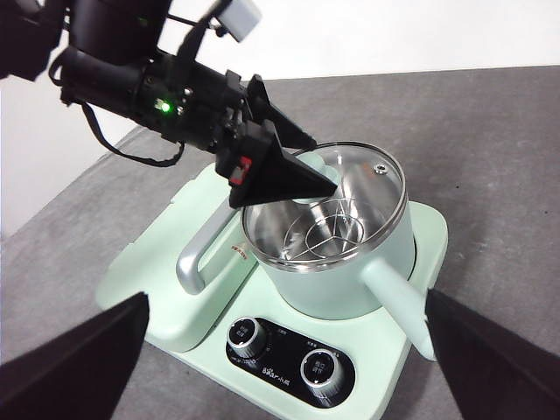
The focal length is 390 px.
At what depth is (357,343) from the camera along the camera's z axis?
0.35 m

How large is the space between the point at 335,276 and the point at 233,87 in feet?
0.55

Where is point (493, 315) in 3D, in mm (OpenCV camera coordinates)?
(198, 102, 381)

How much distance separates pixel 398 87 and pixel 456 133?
185 millimetres

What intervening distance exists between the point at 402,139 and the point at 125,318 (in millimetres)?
567

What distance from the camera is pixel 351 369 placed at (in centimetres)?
33.2

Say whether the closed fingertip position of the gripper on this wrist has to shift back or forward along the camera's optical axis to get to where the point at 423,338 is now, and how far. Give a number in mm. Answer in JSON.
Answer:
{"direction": "forward", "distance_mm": 146}

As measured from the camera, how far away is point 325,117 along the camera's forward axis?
2.408ft

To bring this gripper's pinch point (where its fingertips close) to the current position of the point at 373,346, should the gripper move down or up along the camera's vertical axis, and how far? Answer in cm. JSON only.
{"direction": "down", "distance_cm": 9.0}

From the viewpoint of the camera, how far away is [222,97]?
0.29 m

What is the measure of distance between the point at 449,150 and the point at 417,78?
0.22m

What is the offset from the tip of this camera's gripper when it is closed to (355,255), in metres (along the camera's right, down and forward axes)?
(0.053, 0.007, 0.187)

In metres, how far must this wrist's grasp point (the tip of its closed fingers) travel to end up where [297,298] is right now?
0.25

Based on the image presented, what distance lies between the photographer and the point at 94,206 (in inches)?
30.73

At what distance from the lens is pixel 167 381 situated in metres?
0.45

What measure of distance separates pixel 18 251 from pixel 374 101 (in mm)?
726

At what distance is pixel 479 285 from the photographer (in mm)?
406

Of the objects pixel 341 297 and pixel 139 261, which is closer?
pixel 341 297

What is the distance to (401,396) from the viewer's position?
358mm

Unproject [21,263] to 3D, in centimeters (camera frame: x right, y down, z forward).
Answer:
(-48.5, 10.0, 72.3)

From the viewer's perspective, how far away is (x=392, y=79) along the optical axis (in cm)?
74.8

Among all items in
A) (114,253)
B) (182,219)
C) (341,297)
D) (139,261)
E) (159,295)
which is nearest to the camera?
(341,297)

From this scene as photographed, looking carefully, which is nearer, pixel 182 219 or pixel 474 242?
pixel 474 242

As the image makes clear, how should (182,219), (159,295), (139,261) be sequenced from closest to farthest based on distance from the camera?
(159,295) → (139,261) → (182,219)

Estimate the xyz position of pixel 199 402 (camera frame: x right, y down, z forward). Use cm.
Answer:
(-9.2, 20.5, 41.8)

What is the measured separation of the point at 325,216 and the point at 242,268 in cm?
11.8

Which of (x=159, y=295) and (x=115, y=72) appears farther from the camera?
(x=159, y=295)
